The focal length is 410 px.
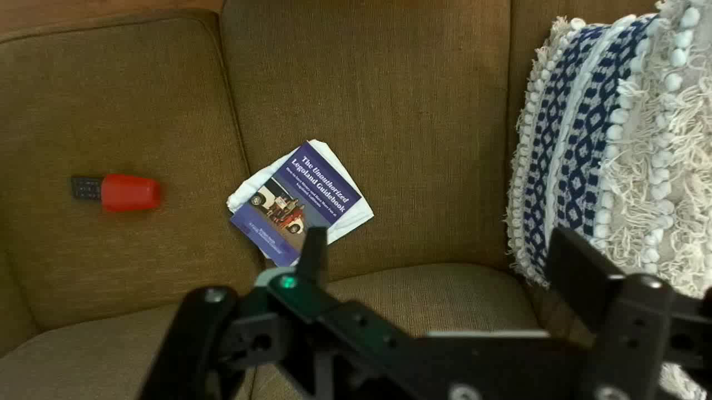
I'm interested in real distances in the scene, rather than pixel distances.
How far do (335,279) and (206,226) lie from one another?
29.0cm

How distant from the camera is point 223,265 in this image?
0.867 m

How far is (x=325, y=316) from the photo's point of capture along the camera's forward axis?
93 mm

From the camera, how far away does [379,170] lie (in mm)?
814

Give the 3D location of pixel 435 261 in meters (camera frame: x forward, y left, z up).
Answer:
(0.861, -0.162, -0.127)

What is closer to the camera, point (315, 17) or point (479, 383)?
point (479, 383)

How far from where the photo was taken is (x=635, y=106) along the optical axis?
481mm

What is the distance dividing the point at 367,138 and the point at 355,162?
0.054 m

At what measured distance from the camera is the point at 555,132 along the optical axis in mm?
634

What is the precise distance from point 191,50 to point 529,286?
80.2 cm

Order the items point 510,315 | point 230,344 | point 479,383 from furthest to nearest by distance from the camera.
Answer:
1. point 510,315
2. point 230,344
3. point 479,383

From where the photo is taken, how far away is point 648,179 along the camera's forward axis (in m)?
0.456

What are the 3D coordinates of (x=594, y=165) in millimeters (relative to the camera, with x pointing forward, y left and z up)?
(531, -307, 46)

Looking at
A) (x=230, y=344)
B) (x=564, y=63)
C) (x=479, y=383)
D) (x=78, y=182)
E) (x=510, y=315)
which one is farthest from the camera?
(x=78, y=182)

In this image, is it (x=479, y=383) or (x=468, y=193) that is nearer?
(x=479, y=383)

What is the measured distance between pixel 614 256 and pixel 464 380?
1.733 feet

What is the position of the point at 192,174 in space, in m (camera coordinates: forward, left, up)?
(0.821, 0.335, 0.054)

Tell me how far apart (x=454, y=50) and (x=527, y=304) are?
0.497 metres

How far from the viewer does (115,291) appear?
2.941 ft

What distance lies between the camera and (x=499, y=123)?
0.792m

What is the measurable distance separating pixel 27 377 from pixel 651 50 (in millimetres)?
1165

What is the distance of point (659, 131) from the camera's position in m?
0.442

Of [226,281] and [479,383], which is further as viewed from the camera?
[226,281]
